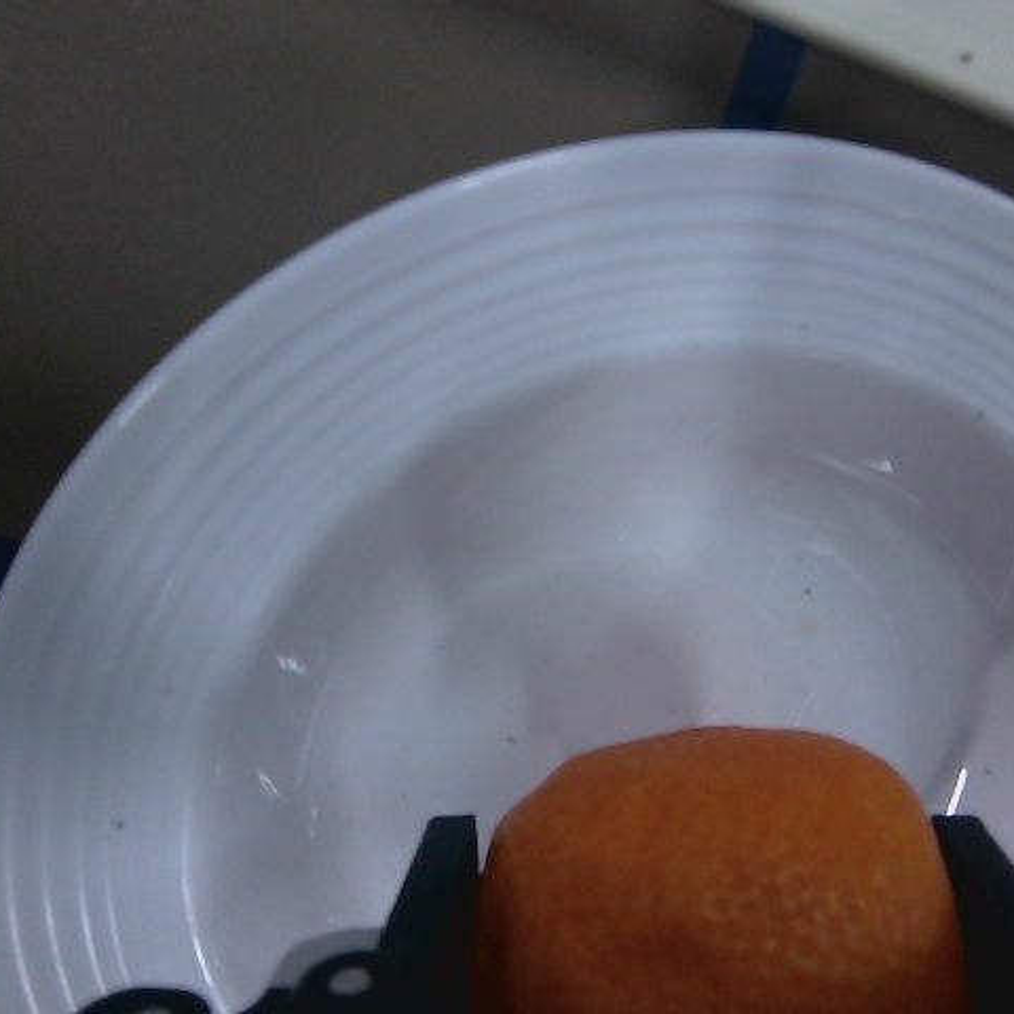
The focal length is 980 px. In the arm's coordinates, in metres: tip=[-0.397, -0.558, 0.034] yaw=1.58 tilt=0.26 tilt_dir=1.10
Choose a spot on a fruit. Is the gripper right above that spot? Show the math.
Fruit: pixel (710, 875)
Going straight down, the gripper lands at: (650, 774)
Offset right in the image ≈ -0.008 m (measured in the arm's xy plane; from this camera angle, the point appears right of the landing spot)
Offset up in the image ≈ 0.021 m (measured in the arm's xy plane; from this camera angle, the point appears below the landing spot)
Image right, in the arm's axes = (cos(yaw), sin(yaw)) = (cos(1.58), sin(1.58)) = (-0.009, 1.000)
Image up, in the arm's axes = (-sin(yaw), cos(yaw)) = (-1.000, -0.009)
Move = offset right · image right + offset up · image up = -0.008 · (-0.009, 1.000) + 0.021 · (-1.000, -0.009) = (-0.021, -0.008) m
New position = tip + move = (-0.397, -0.558) + (-0.021, -0.008) = (-0.418, -0.566) m
Length of the move = √((-0.021)² + (-0.008)²) = 0.022 m
Lined up (within 0.02 m)? 0.022 ≥ 0.02, so no
